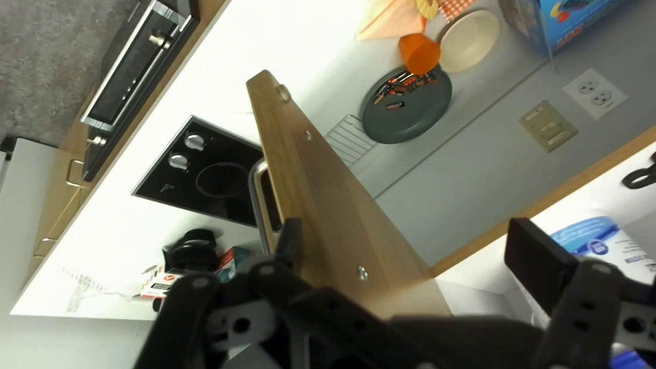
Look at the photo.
- Looking at this photo, what's the depth of the orange cup at (417, 47)?
- 80.6 cm
- Determine the physical width of the orange cup at (417, 47).
- 8.2 cm
- Which has the lower depth value, the black cooktop at (195, 181) or the metal handle at (74, 160)?
- The black cooktop
